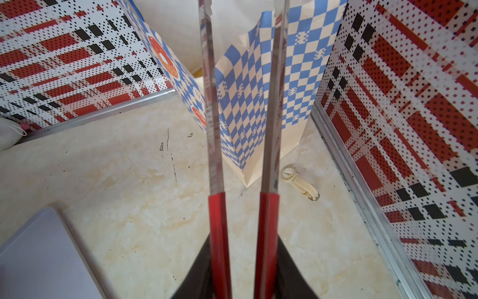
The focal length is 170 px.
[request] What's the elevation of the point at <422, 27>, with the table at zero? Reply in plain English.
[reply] It's 203 mm up.
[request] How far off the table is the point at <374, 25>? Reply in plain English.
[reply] It's 170 mm up.
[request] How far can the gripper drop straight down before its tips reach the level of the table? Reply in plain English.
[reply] The drop is 245 mm.
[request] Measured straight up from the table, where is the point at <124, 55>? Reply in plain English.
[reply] Its height is 100 mm.
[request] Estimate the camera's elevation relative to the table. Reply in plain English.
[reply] The camera is at 351 mm.
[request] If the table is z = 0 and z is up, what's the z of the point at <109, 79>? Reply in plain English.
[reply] It's 51 mm up.
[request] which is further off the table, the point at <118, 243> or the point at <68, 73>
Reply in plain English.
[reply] It's the point at <68, 73>.
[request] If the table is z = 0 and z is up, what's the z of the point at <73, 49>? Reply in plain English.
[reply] It's 144 mm up.
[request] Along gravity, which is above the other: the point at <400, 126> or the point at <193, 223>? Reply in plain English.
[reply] It's the point at <400, 126>.
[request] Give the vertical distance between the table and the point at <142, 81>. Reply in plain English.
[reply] Its height is 16 mm.
